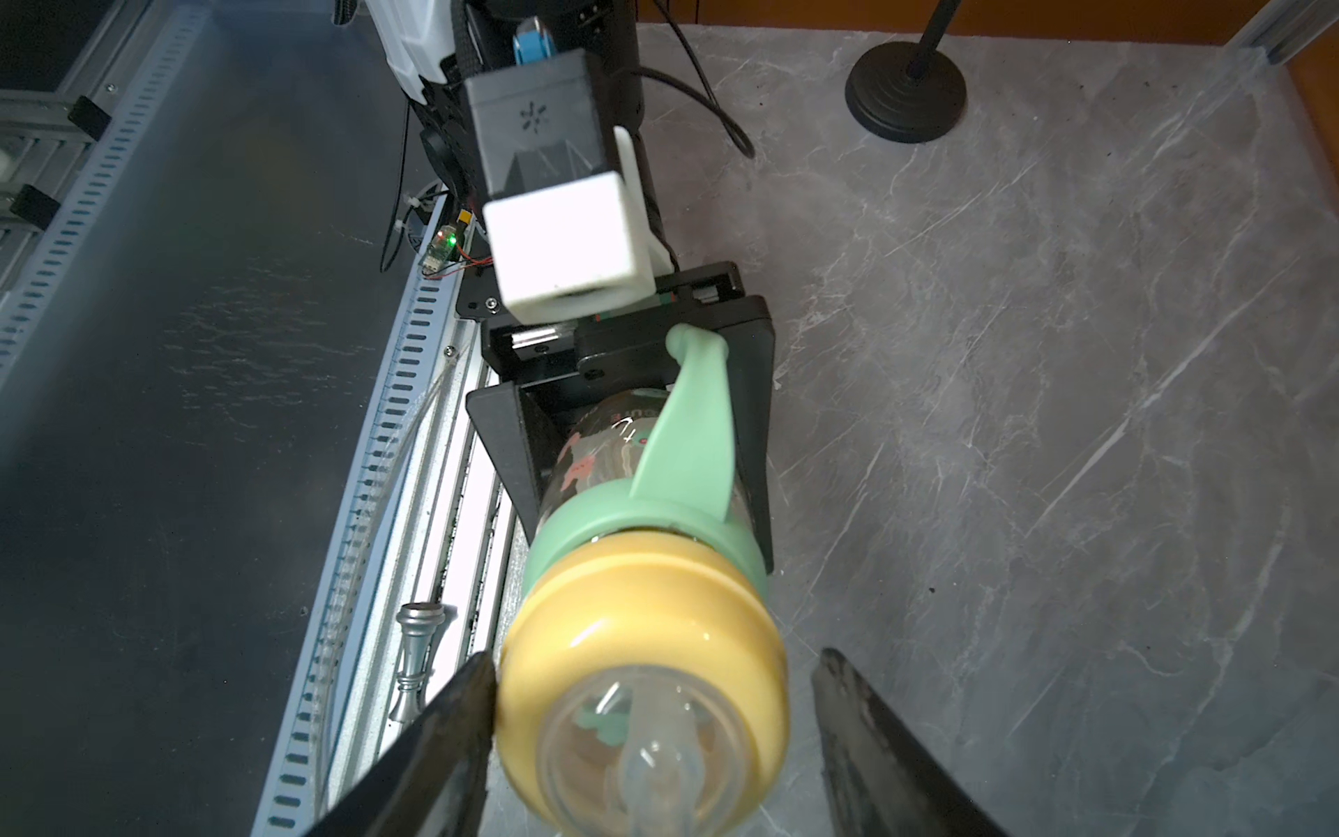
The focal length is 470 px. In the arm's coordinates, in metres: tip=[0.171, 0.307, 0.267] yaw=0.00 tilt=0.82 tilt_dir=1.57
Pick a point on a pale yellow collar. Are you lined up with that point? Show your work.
Pale yellow collar: pixel (636, 636)
Going straight down, the gripper lands at: (658, 677)
Gap right in the picture ≈ -0.004 m
Gap up in the picture ≈ 0.008 m
Picture right, in the arm's axes = (cos(yaw), sin(yaw)) = (cos(0.00), sin(0.00)) = (1.000, 0.000)
Picture up, in the arm's axes = (-sin(yaw), cos(yaw)) = (0.000, 1.000)
Move = gap right × picture right + gap up × picture up = -0.004 × (1.000, 0.000) + 0.008 × (0.000, 1.000) = (-0.004, 0.008) m
Goal = tip + move = (0.171, 0.307) + (-0.004, 0.008) = (0.167, 0.315) m
Length of the move = √((-0.004)² + 0.008²) = 0.009 m
Lined up (within 0.02 m)? 0.009 < 0.02, so yes
